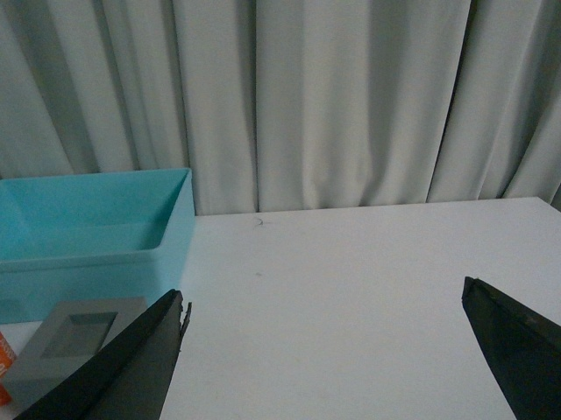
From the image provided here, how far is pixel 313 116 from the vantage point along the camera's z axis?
562mm

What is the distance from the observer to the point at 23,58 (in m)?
0.488

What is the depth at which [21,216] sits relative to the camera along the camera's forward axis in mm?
601

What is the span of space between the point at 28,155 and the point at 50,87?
121 mm

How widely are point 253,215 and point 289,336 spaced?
28.4 centimetres

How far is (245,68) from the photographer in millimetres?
527

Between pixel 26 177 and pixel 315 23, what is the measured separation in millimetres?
530

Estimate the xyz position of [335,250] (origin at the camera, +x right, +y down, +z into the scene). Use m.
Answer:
(0.086, 0.058, 0.554)

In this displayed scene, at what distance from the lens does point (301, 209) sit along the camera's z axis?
2.176ft

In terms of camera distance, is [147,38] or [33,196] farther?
[33,196]

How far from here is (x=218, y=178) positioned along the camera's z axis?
2.013 feet

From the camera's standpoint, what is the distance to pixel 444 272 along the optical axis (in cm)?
50.2

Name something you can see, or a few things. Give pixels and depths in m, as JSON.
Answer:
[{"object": "square-recess cube", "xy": [74, 336], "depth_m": 0.338}]

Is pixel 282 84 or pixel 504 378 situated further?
pixel 282 84

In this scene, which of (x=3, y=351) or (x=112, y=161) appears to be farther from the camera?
(x=112, y=161)

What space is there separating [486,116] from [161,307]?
633mm

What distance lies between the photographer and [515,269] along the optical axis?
503mm

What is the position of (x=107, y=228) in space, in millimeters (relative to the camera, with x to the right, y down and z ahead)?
(-309, 26, 617)
